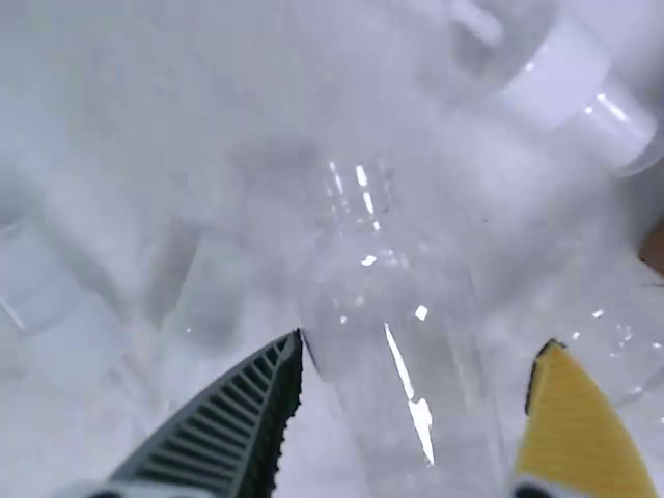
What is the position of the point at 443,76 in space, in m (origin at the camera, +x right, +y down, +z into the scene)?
(0.027, -0.044, 0.117)

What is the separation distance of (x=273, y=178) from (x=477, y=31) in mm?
62

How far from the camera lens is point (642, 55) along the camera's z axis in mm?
117

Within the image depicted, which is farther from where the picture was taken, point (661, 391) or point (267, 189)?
point (661, 391)

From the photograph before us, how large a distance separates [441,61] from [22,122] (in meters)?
0.10

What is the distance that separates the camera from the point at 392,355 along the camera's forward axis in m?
0.14

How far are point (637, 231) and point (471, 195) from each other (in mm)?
50

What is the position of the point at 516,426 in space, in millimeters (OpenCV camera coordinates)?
(61, 58, 156)

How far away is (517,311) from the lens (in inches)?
5.63

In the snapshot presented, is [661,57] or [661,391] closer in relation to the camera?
[661,57]

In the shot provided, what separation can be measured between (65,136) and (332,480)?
0.14 metres

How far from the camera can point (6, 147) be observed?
0.12 m

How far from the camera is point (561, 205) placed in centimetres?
13.1

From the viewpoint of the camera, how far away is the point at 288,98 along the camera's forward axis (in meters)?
0.12

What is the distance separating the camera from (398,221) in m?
0.13

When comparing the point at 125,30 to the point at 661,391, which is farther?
the point at 661,391

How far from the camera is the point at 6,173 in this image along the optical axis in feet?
0.40

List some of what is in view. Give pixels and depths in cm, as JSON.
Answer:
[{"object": "open-necked bottle", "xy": [384, 270], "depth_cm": 12.7}]
